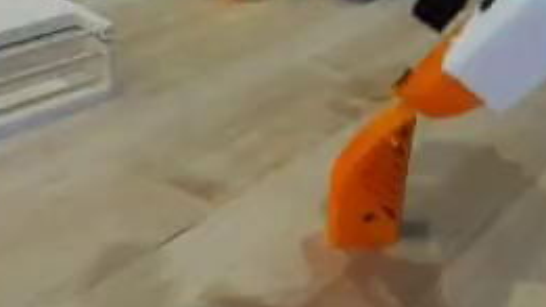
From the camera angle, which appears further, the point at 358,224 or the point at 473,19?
the point at 358,224

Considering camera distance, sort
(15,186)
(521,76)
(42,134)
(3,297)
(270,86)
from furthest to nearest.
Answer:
(270,86), (42,134), (15,186), (3,297), (521,76)

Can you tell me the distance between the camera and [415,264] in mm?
429

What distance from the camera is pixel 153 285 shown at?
0.410 meters

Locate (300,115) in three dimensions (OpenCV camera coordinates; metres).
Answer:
(0.021, -0.027, 0.569)

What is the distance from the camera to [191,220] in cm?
45.8

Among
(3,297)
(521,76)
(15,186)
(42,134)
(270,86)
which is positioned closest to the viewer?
(521,76)

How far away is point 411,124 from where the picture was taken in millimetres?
398

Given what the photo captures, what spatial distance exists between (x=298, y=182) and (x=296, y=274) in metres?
0.089

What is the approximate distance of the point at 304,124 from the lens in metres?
0.557

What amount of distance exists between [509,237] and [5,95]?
34.3cm

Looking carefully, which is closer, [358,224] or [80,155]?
[358,224]

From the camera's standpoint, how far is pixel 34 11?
0.567m

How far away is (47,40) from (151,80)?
84 millimetres

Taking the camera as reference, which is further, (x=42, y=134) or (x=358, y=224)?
(x=42, y=134)

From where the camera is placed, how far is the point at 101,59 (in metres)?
0.567

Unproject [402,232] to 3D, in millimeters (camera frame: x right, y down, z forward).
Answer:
(79, 48, 454)

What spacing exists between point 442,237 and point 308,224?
82 millimetres

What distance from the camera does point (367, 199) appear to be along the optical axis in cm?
42.1

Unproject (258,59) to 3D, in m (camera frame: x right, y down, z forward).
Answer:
(-0.010, -0.076, 0.643)

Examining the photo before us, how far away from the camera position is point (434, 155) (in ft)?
1.733

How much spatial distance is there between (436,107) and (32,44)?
309 mm

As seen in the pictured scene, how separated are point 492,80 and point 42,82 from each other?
0.340 metres
